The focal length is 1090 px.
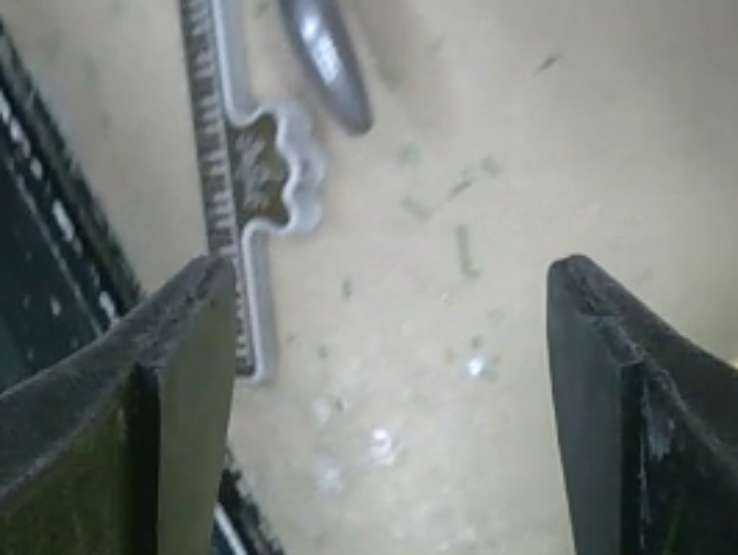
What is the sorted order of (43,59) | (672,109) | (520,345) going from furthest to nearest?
(43,59), (520,345), (672,109)

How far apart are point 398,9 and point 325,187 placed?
6.8 centimetres

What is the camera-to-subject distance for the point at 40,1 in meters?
0.41

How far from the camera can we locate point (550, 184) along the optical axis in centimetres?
37.3

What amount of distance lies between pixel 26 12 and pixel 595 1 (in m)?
0.21

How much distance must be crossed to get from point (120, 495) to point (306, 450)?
1.050 feet

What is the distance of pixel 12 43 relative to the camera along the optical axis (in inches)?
16.30

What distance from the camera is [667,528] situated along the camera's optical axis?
0.09m

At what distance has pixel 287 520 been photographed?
41.3 cm

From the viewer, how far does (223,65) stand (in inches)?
15.10

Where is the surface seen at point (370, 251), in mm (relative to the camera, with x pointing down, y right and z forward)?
(-10, 1, 391)

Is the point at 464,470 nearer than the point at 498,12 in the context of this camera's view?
No

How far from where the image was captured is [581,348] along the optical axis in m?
0.12

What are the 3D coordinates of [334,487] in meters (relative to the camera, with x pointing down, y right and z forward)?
(0.075, -0.012, 0.407)

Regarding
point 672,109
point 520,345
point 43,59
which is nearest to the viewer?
point 672,109

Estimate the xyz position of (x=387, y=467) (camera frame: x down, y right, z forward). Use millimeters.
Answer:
(67, 7, 401)

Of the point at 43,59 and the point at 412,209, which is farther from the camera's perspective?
the point at 43,59

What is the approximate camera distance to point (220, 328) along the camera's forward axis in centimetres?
13.7

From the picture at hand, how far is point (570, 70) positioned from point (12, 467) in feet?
1.02

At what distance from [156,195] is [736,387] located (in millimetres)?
330

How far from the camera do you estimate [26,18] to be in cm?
40.9

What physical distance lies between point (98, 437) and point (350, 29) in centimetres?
31.0

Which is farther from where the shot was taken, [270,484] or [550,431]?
[270,484]
